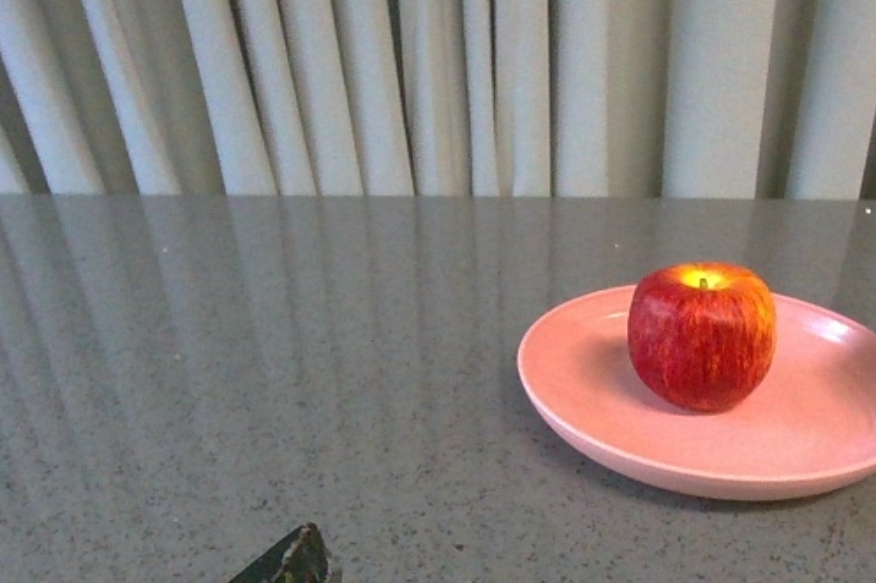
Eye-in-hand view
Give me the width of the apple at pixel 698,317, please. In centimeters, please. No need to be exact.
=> 7 cm
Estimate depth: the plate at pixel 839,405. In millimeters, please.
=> 351 mm
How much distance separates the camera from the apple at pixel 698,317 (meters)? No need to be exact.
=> 0.31 m
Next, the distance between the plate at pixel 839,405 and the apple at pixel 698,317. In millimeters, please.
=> 98 mm
